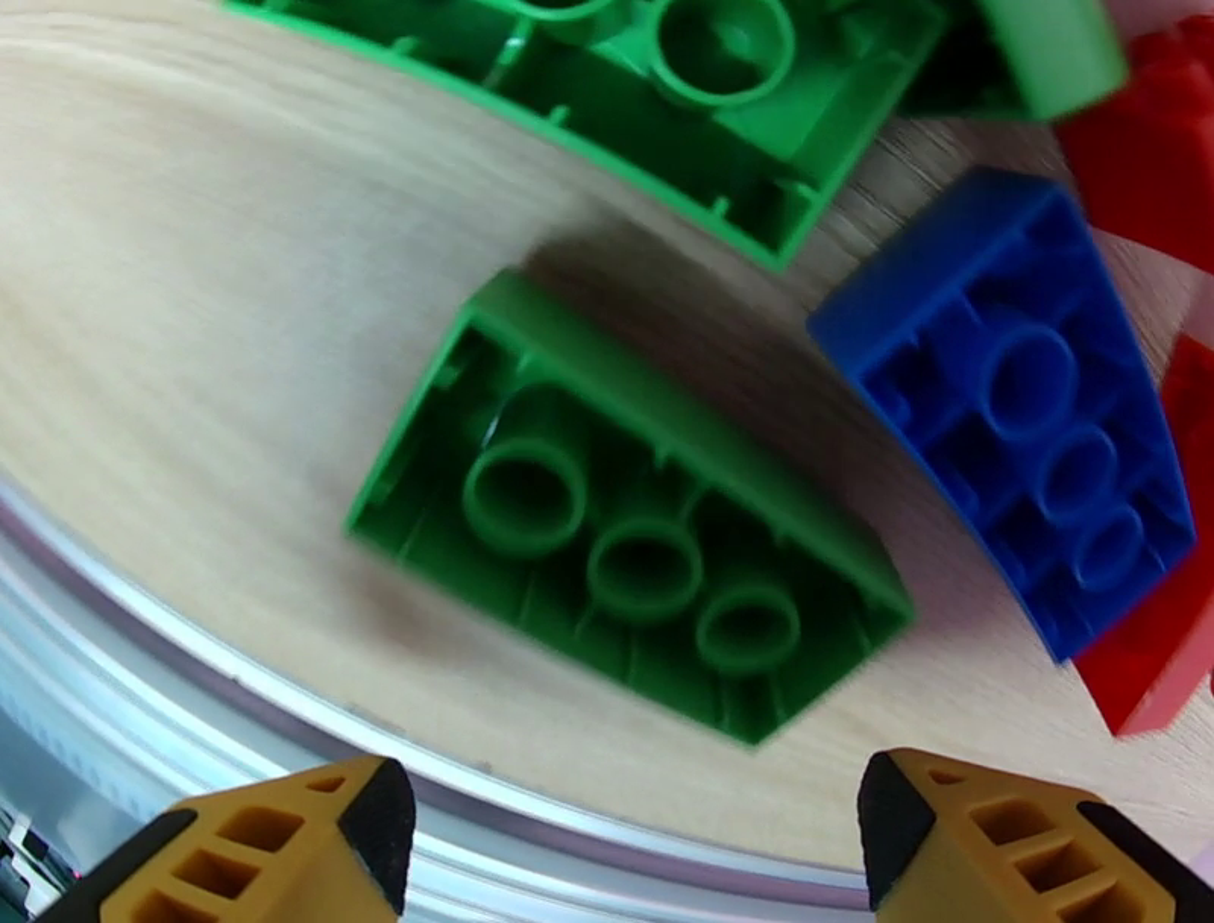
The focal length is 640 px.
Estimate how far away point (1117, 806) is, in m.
0.15
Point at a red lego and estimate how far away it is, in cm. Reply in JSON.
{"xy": [1140, 674], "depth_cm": 7.4}
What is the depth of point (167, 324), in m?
0.08
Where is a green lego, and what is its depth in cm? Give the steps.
Location: (663, 550)
Edge pixels: (570, 654), (717, 415)
Span in pixels = √((717 − 570)² + (654 − 415)²) = 281 px
Real span ≈ 3.4 cm
Depth = focal length × real span / span in pixels = 640 × 3.4 / 281 = 7.7 cm
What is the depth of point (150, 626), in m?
0.12
